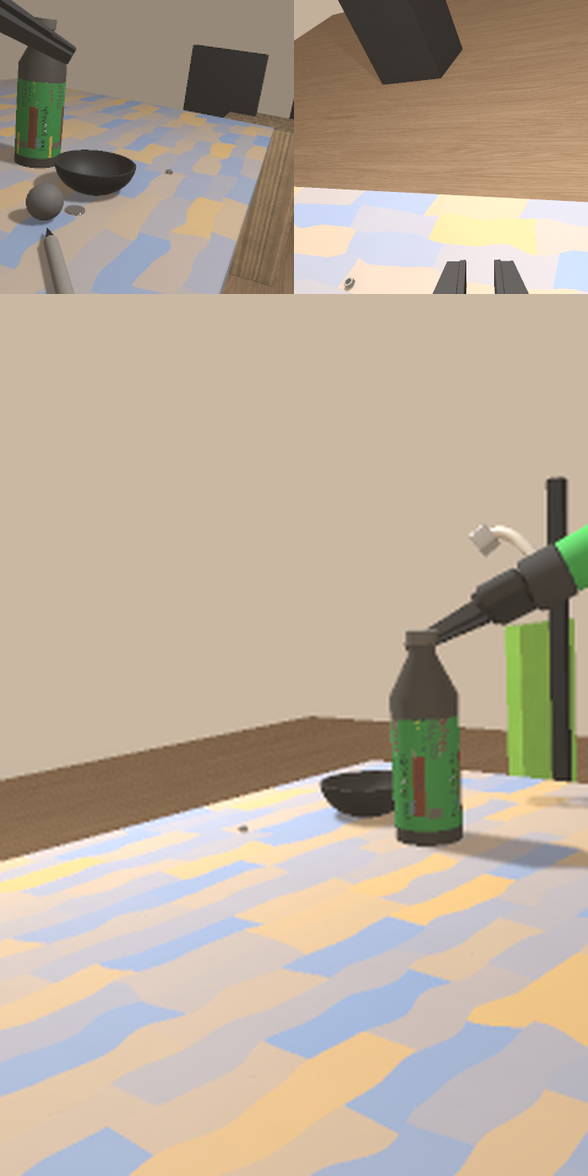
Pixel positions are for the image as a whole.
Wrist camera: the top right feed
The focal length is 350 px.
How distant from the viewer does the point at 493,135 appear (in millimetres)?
1851

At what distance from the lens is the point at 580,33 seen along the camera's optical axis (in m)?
2.415

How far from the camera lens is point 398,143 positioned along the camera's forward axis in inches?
83.95

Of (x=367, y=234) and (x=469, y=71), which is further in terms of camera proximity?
(x=469, y=71)

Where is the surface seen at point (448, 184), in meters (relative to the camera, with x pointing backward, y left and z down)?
(-1.678, -0.034, 0.179)

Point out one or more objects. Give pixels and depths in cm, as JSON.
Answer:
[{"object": "nut", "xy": [348, 281], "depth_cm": 38.6}]

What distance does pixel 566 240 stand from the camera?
1.063 ft

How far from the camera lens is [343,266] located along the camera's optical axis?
409mm

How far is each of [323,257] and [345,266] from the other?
0.039 m

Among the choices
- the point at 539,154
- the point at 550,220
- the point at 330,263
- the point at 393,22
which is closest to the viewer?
the point at 550,220

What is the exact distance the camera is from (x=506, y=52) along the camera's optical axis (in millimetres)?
2583

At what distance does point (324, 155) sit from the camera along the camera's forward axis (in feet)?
7.660

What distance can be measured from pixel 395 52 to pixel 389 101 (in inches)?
14.28

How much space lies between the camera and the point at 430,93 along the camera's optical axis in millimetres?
2500

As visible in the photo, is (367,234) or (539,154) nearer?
(367,234)

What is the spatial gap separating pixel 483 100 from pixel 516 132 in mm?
449

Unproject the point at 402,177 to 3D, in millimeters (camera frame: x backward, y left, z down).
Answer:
(-1855, 197, 157)

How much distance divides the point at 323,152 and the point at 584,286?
89.04 inches
